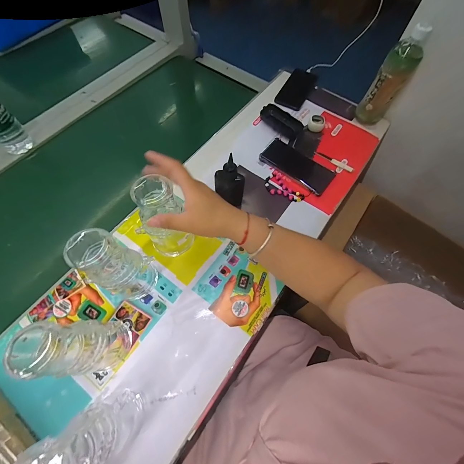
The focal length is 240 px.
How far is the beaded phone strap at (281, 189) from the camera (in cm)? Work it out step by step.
Edges: (272, 172), (302, 200)
Physical size parallel to the image plane ≈ 8.9 cm
Apparent size = √((302 - 272)² + (200 - 172)²) = 41 px
Distance = focal length × physical size / apparent size = 240 × 8.9 / 41 = 52.1 cm
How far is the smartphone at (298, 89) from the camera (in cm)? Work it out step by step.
Edges: (308, 72), (284, 107)
Physical size parallel to the image plane ≈ 11.5 cm
Apparent size = √((308 - 284)² + (107 - 72)²) = 42 px
Distance = focal length × physical size / apparent size = 240 × 11.5 / 42 = 65.7 cm
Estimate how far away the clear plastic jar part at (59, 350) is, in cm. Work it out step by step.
Edges: (4, 352), (131, 343)
Physical size parallel to the image plane ≈ 16.3 cm
Apparent size = √((131 - 4)² + (352 - 343)²) = 127 px
Distance = focal length × physical size / apparent size = 240 × 16.3 / 127 = 30.8 cm
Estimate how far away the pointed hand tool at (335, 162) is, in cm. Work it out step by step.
Edges: (316, 154), (353, 168)
Physical size parallel to the image plane ≈ 9.4 cm
Apparent size = √((353 - 316)² + (168 - 154)²) = 40 px
Distance = focal length × physical size / apparent size = 240 × 9.4 / 40 = 56.4 cm
